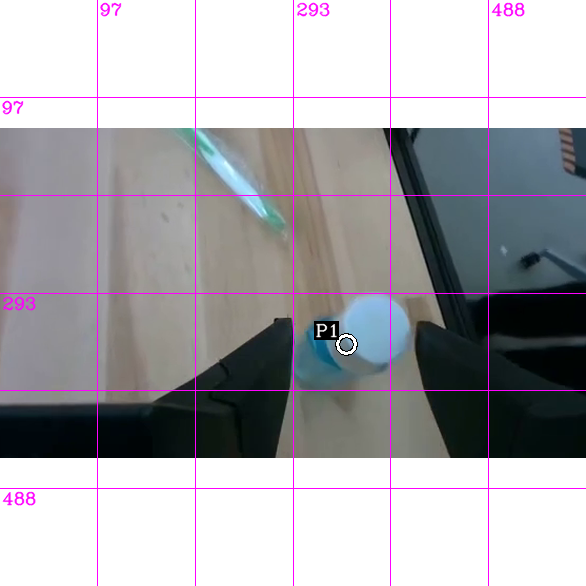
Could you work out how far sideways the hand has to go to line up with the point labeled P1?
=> Left by 3 mm.
